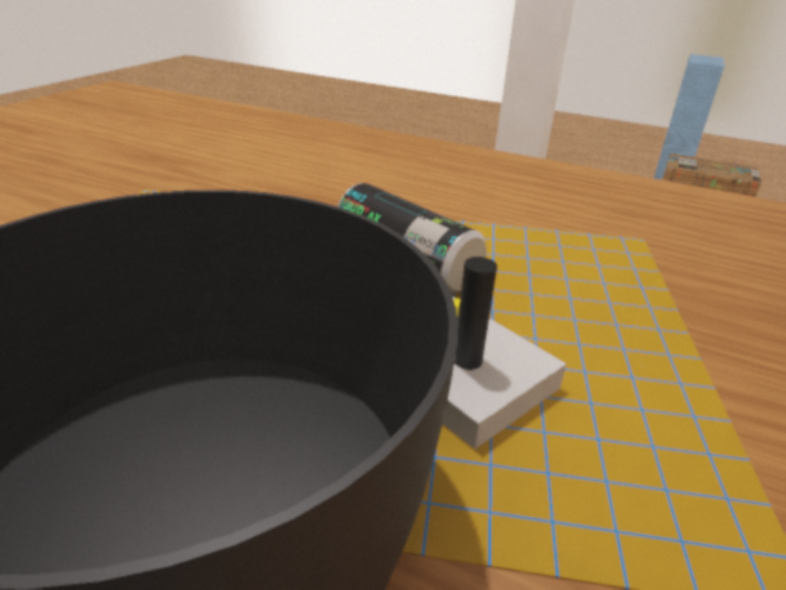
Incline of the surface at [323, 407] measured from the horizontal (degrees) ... 0
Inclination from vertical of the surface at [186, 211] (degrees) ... 1
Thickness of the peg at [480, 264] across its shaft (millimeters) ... 19
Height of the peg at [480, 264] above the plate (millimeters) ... 69
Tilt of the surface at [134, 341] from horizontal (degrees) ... 80
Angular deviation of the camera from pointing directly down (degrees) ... 58
